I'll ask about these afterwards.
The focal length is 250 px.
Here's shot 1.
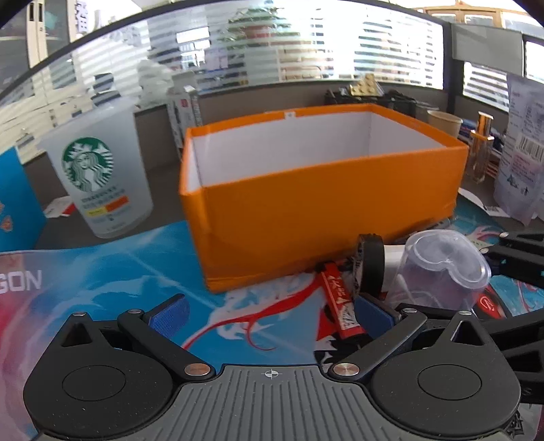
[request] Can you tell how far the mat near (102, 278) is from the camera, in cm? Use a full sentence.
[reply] The mat near (102, 278) has a depth from the camera of 24.8 cm.
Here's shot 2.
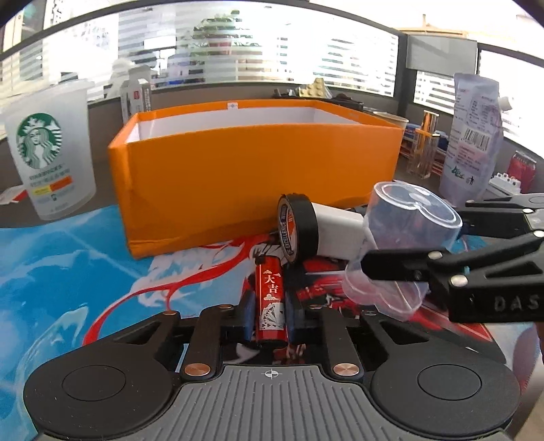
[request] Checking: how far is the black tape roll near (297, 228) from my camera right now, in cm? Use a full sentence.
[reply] From the viewpoint of this photo, the black tape roll near (297, 228) is 17.3 cm away.
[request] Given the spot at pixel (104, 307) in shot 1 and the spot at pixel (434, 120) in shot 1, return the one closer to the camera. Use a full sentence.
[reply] Comparing the spot at pixel (104, 307) in shot 1 and the spot at pixel (434, 120) in shot 1, the smaller distance from the camera belongs to the spot at pixel (104, 307) in shot 1.
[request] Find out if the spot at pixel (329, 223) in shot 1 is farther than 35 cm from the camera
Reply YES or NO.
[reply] NO
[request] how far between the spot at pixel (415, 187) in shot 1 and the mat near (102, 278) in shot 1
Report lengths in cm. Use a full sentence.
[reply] The actual distance between the spot at pixel (415, 187) in shot 1 and the mat near (102, 278) in shot 1 is close to 35.2 cm.
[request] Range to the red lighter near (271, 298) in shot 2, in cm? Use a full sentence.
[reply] Relative to the camera, the red lighter near (271, 298) in shot 2 sits at a depth of 12.7 cm.
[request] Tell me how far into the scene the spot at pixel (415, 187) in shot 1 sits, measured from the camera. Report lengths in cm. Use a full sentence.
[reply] The spot at pixel (415, 187) in shot 1 is at a depth of 20.9 cm.
